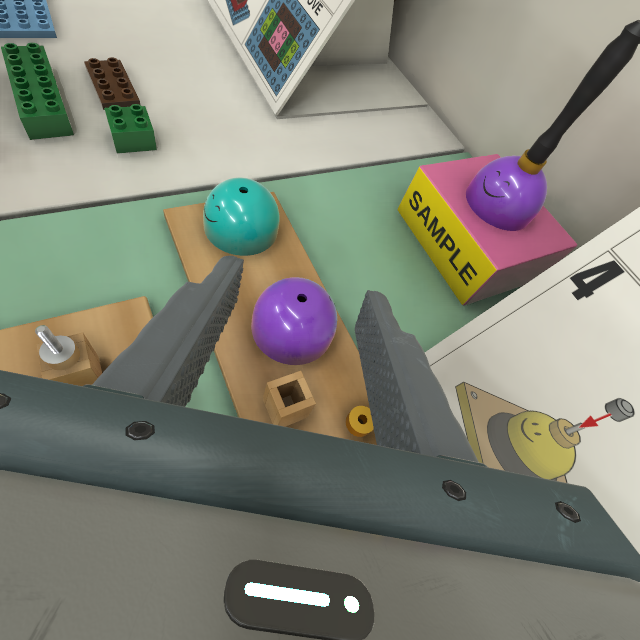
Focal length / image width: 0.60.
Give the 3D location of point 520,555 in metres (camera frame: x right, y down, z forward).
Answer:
(0.034, 0.040, 0.067)

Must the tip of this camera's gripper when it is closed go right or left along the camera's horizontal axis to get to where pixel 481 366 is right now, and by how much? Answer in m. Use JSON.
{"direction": "right", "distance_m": 0.105}

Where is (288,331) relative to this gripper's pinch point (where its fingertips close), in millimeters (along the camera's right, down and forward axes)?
(-9, 20, 26)

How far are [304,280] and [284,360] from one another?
5.2 centimetres

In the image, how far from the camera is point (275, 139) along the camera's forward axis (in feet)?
1.237

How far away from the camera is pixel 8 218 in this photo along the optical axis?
28.0 cm

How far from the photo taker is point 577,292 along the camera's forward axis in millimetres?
202

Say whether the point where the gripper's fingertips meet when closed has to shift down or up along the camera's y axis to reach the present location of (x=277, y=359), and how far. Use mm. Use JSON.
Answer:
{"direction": "down", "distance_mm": 38}

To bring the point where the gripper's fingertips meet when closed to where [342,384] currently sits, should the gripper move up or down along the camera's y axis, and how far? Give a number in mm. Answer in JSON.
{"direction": "down", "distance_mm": 55}

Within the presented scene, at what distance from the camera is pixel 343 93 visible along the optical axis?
0.436 metres

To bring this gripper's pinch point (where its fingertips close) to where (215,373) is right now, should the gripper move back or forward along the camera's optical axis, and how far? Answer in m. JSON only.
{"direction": "forward", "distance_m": 0.043}

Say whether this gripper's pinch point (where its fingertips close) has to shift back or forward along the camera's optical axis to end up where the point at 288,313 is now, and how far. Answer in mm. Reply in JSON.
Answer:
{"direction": "forward", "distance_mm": 25}

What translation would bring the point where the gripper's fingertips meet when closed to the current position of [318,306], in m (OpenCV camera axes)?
(0.009, 0.005, 0.031)

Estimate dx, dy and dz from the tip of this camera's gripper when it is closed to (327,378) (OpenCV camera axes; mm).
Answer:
(15, 51, 49)

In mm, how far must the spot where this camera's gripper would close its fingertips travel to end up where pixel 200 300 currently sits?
73

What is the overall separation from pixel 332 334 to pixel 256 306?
2.02 inches

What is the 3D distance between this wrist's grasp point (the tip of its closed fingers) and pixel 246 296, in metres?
0.078

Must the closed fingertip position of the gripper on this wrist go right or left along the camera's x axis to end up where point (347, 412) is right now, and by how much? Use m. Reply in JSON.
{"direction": "right", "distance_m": 0.027}

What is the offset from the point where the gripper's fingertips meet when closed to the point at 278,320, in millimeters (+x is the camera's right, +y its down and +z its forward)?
(-15, 13, 27)

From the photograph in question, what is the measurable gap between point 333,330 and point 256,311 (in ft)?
0.164
